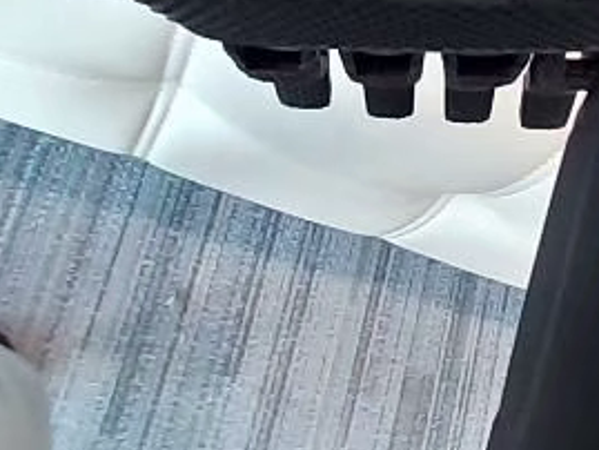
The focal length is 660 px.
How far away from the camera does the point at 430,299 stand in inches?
28.81

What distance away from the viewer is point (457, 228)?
462mm

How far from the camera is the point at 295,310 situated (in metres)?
0.685

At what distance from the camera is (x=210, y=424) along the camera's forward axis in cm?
65.9

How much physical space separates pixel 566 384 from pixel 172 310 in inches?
24.77

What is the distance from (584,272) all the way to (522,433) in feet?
0.064

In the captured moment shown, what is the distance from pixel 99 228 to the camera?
66.3cm

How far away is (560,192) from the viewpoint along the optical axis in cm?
6.0

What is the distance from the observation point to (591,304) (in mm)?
53

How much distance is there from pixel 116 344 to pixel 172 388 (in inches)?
2.51

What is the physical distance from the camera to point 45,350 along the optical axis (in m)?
0.645

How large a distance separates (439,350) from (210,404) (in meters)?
0.244

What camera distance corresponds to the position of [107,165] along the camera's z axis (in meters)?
0.668

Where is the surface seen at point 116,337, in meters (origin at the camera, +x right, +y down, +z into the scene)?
(-0.158, 0.101, 0.657)

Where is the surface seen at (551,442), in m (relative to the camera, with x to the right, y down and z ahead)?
(0.023, 0.020, 0.059)

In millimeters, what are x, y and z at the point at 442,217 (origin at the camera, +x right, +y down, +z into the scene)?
(98, -5, 455)
